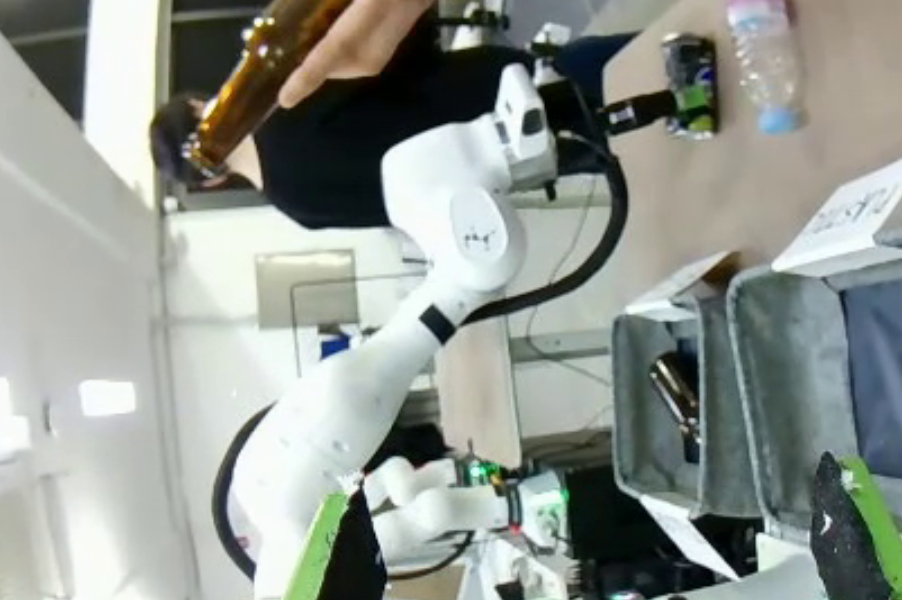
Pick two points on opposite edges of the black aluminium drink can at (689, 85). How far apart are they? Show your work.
True size ≈ 11.6 cm
Opposite edges: (687, 33), (693, 139)
Apparent size = √((693 − 687)² + (139 − 33)²) = 106 px
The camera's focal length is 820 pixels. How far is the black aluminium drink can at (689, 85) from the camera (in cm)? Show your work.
Distance = focal length × true size ÷ apparent size = 820 × 11.6 ÷ 106 = 89.7 cm
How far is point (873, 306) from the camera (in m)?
0.65
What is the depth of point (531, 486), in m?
1.98
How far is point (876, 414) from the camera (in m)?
0.65
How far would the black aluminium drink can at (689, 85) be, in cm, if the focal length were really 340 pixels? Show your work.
Distance = focal length × true size ÷ apparent size = 340 × 11.6 ÷ 106 = 37.2 cm
